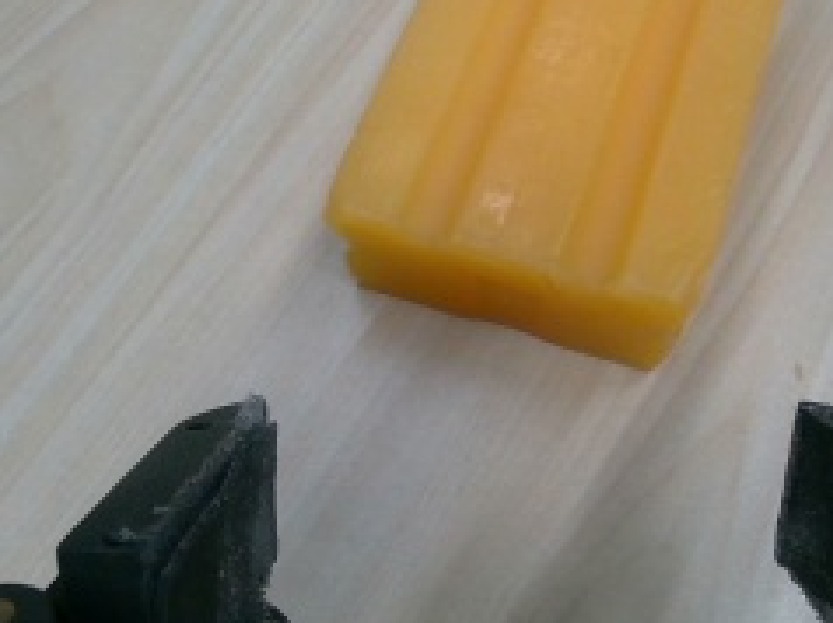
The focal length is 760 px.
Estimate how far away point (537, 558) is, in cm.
14.6
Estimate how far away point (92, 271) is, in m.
0.172
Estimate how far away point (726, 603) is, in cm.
14.2
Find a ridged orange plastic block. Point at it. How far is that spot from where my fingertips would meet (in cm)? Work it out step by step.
Where the fingertips would meet: pixel (527, 453), depth ≈ 11.4 cm
Ridged orange plastic block: pixel (568, 131), depth ≈ 14.2 cm
Forward = object depth - fingertip depth = 14.2 - 11.4 = 2.8 cm
Right of the fingertips ≈ 1.0 cm
Down from the fingertips ≈ -5.8 cm
Total distance = √(forward² + right² + down²) = √(2.8² + 1.0² + (-5.8)²) = 6.5 cm
